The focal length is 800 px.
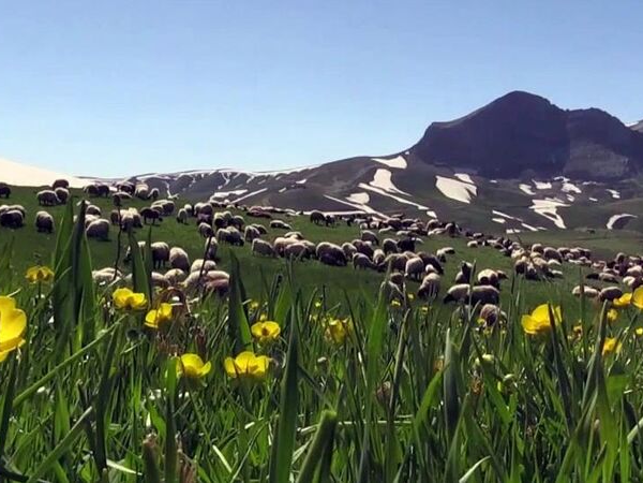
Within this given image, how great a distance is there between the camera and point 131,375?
209cm

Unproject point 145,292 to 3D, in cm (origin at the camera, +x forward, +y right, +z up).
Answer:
(309, -69, -20)

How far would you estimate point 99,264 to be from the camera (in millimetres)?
23138

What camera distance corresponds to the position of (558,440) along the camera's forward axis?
1896mm

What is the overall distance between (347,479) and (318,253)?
26.9 meters

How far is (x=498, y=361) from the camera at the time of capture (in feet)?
6.80

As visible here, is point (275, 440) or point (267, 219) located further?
point (267, 219)

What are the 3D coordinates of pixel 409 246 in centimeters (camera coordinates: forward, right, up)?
(3412, 376, -21)

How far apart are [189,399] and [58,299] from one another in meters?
0.90

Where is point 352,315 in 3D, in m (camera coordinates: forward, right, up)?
(2.30, 0.09, -0.21)

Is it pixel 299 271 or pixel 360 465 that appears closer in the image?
pixel 360 465

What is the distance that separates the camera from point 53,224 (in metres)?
29.6

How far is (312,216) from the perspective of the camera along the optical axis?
41.2 meters

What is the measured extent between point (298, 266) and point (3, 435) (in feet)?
81.4

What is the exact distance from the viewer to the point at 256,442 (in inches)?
69.1

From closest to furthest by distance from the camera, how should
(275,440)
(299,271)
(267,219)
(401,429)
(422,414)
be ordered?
1. (275,440)
2. (422,414)
3. (401,429)
4. (299,271)
5. (267,219)

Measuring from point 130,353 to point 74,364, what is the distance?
0.75 ft

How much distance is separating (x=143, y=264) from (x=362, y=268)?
24776 mm

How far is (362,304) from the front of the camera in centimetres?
343

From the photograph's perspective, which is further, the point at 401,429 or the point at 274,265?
the point at 274,265

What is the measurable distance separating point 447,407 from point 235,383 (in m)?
0.96

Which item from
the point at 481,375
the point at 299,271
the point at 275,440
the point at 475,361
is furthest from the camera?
the point at 299,271

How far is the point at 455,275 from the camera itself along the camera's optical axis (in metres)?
29.7
